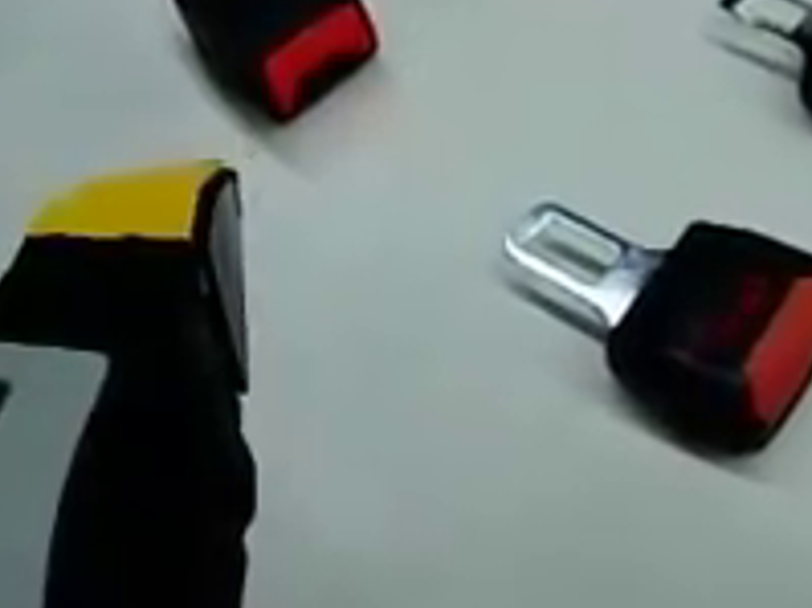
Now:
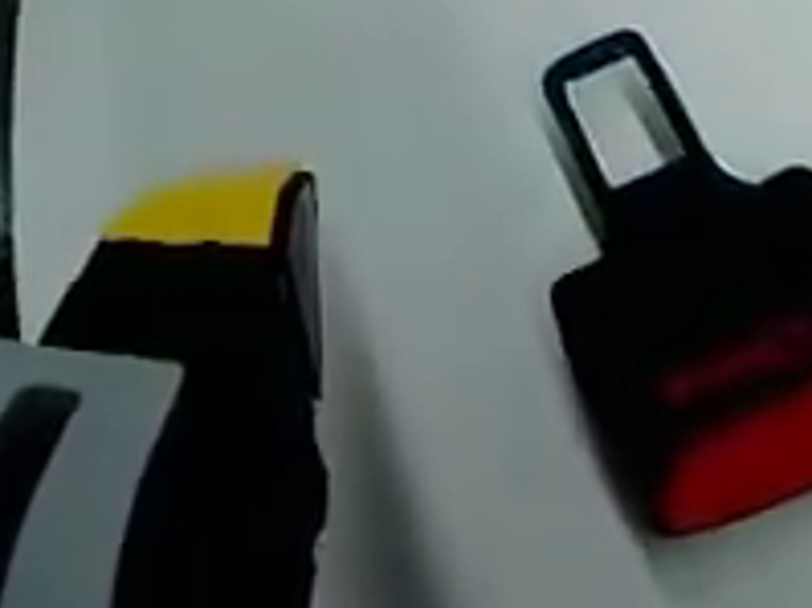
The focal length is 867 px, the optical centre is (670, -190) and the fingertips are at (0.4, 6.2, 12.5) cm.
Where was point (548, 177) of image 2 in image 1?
[526, 312]
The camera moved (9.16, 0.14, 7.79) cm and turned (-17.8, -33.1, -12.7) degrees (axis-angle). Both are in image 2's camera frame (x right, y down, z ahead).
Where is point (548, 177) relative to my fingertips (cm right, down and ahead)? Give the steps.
In image 1: (526, 312)
Lens distortion: too large to triangulate
Estimated depth ~ 15.1 cm
Right of the camera ~ -2.3 cm
Down from the camera ~ 6.9 cm
From the fingertips = (right, down, depth) - fingertips = (-2.3, 6.9, 15.1) - (0.4, 6.2, 12.5) = (-2.7, 0.7, 2.6) cm
If I closed now, would that point be between the fingertips? no
